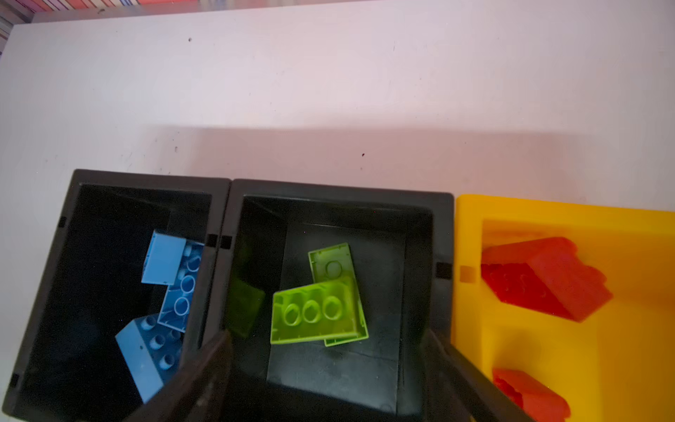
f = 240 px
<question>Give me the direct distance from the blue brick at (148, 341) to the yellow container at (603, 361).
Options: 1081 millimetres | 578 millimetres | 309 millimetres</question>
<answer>309 millimetres</answer>
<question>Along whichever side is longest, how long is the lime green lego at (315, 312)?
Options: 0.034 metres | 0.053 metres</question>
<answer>0.053 metres</answer>
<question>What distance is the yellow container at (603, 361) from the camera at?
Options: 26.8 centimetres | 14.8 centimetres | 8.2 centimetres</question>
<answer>14.8 centimetres</answer>
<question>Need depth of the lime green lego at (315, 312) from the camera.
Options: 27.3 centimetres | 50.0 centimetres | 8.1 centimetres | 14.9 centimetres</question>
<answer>14.9 centimetres</answer>
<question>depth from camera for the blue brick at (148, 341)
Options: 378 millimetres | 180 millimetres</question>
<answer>180 millimetres</answer>
